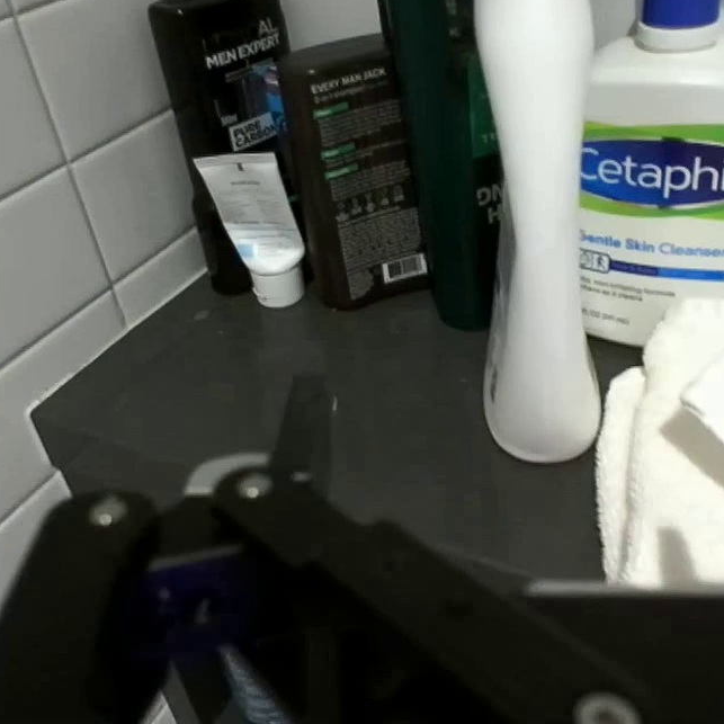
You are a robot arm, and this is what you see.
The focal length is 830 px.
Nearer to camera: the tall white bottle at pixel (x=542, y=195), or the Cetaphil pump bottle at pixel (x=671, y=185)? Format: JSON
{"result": "tall white bottle"}
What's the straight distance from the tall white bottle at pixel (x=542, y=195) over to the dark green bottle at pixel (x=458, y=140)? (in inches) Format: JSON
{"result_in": 3.9}
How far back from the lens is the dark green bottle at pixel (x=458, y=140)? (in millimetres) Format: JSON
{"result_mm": 366}
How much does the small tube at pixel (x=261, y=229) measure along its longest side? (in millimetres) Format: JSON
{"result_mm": 90}
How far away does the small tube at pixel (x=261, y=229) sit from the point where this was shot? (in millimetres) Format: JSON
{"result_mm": 454}
